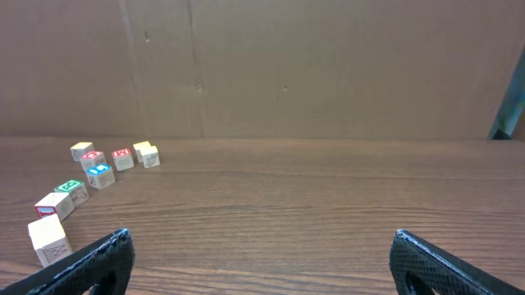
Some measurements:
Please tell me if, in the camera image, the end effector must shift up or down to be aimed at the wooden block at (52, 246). down
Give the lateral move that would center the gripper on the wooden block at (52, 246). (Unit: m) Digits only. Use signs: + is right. -0.241
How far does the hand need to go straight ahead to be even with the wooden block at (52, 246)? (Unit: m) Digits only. 0.155
